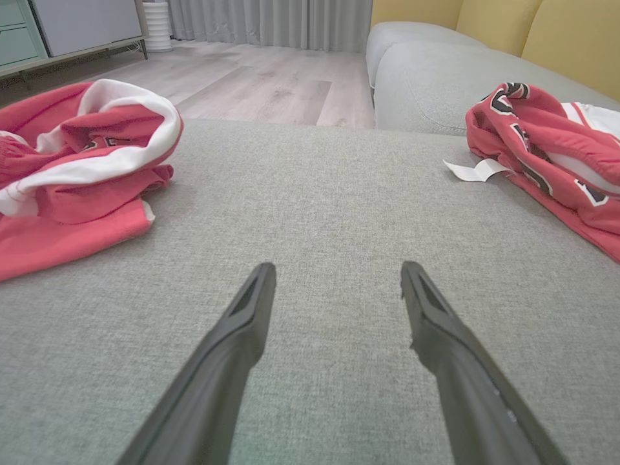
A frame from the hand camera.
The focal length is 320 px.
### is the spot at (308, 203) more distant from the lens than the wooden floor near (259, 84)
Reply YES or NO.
NO

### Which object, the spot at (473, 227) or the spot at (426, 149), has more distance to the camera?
The spot at (426, 149)

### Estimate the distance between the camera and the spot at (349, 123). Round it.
152cm

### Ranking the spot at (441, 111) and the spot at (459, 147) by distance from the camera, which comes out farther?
The spot at (441, 111)

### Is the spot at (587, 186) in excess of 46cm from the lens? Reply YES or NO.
NO

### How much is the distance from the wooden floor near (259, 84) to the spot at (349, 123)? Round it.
85cm

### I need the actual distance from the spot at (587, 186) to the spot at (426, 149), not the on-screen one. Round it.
15cm

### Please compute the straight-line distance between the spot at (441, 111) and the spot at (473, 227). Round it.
45cm

